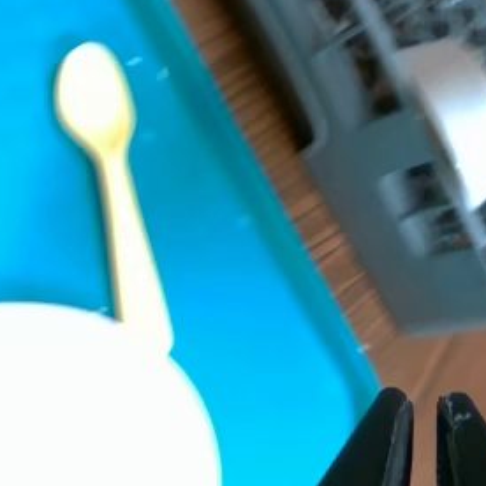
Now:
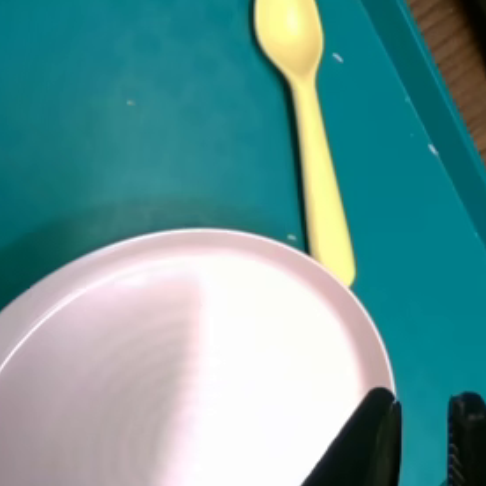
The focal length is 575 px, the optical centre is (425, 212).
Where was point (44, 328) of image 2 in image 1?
out of view
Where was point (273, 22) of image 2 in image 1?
[78, 101]
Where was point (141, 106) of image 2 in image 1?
out of view
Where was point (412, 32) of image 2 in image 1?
[222, 113]
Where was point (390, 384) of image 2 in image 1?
[210, 449]
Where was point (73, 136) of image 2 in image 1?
out of view
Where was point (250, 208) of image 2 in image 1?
[55, 284]
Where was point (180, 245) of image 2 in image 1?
out of view
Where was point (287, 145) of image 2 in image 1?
[96, 219]
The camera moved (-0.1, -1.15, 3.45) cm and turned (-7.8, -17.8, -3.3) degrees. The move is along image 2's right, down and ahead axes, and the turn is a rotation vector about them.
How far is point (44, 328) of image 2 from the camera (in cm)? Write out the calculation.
In image 1: out of view, so can't triangulate
Depth by eye ≈ 22.1 cm
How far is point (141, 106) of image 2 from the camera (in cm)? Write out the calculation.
In image 1: out of view, so can't triangulate
Depth by eye ≈ 24.8 cm
